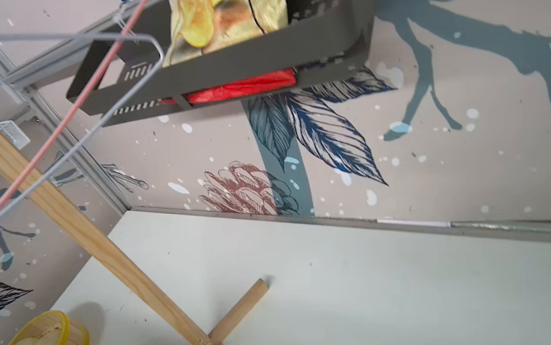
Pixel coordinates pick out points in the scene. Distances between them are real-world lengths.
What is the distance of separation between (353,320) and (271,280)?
0.505ft

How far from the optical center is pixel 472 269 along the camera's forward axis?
44.2cm

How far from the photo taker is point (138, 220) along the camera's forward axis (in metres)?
0.808

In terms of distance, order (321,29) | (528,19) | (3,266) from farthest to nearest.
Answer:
(3,266) → (528,19) → (321,29)

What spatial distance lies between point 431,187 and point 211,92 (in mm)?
390

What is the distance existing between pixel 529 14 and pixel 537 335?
328mm

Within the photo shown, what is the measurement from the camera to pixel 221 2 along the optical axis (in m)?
0.273

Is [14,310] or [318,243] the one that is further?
[14,310]

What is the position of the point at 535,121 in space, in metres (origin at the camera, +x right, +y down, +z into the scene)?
(0.321, -0.056, 0.421)

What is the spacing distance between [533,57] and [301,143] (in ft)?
1.008

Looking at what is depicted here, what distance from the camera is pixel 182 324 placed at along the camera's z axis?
0.406 m

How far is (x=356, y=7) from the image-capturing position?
0.239 meters

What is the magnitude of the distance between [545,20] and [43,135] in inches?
37.67

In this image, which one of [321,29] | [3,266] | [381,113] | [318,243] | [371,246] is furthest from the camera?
[3,266]

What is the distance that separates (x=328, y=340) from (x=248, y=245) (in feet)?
0.789

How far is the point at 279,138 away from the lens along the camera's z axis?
1.876ft

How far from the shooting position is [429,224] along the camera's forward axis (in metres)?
0.523

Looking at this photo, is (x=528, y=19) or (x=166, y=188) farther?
(x=166, y=188)

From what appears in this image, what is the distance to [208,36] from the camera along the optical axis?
0.936 feet

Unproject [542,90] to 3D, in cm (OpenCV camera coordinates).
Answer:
(30.9, -8.6, 40.0)

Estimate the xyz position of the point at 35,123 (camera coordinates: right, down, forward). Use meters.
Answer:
(-0.615, -0.117, 0.705)

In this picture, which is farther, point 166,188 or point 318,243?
point 166,188

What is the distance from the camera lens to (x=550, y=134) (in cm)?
42.5
